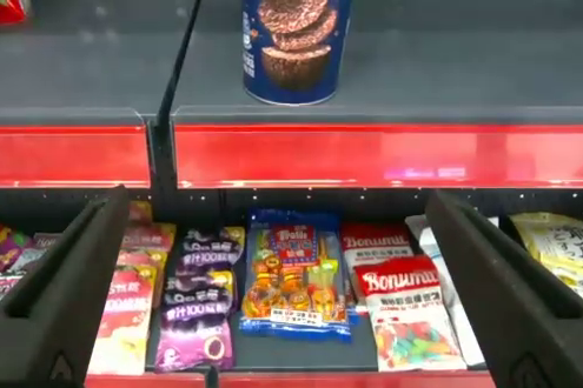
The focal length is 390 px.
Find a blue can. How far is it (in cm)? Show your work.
Position in the image: (293, 47)
Edge pixels: (243, 52), (342, 52)
Span in the image = 342 - 243 = 99 px
True span ≈ 6.8 cm
Depth = focal length * true span / span in the image = 390 * 6.8 / 99 = 26.8 cm
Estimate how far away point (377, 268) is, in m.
0.607
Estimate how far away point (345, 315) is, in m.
0.560
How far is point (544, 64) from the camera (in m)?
0.304
